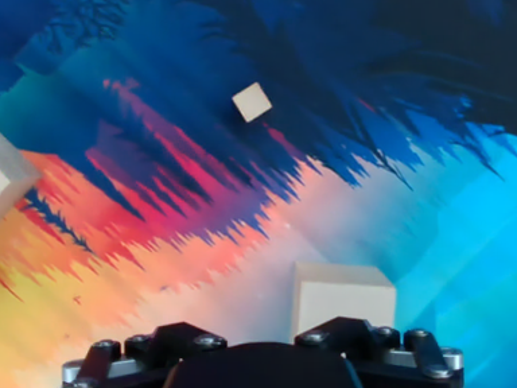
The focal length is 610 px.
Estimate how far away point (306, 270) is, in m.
0.414
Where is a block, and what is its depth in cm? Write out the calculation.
Pixel: (348, 291)
Edge pixels: (294, 299), (395, 299)
Apparent size = 395 − 294 = 101 px
True size ≈ 6.3 cm
Distance from the camera = focal length × true size / apparent size = 610 × 6.3 / 101 = 38.0 cm
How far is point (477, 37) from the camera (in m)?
0.431
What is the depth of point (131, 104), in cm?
42.8
